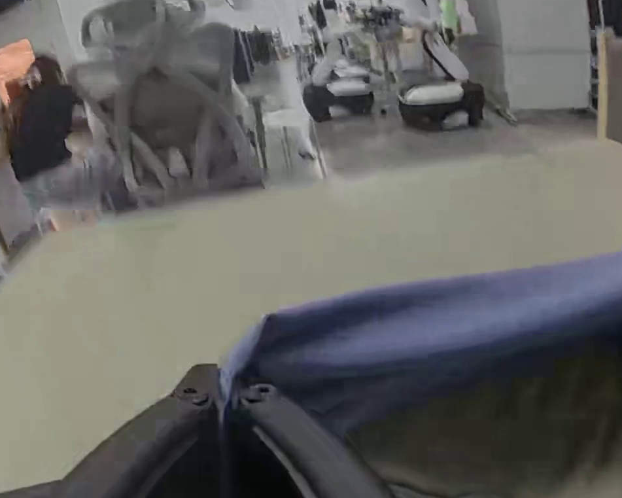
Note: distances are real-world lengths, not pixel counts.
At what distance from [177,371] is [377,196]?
636 mm

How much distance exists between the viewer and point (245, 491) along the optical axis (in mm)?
87

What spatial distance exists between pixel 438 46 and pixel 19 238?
349.7 centimetres

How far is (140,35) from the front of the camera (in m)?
0.80

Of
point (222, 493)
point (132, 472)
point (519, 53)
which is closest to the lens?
point (132, 472)

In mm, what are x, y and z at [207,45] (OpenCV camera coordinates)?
(-271, -576, 916)

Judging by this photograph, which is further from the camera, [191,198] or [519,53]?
[519,53]

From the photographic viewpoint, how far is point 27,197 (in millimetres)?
1244

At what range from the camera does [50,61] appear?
4.039ft

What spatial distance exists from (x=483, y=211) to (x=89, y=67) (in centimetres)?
109.6

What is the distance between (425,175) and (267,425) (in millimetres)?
1002

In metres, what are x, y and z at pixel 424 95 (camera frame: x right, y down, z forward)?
(0.941, -1.169, 2.737)

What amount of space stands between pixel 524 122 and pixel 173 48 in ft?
9.52

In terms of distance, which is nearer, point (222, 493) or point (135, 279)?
point (222, 493)

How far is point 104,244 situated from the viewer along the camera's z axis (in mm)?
894

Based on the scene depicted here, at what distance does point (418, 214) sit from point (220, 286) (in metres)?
0.46

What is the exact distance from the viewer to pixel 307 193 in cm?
100.6

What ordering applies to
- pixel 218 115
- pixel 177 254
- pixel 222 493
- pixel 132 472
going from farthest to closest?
pixel 218 115 > pixel 177 254 > pixel 222 493 > pixel 132 472

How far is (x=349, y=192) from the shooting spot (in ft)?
3.21

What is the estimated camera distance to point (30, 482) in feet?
1.05

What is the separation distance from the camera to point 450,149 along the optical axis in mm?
2453

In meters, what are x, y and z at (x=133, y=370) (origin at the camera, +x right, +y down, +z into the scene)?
(-0.263, 0.194, 0.511)

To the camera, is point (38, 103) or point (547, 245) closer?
point (547, 245)
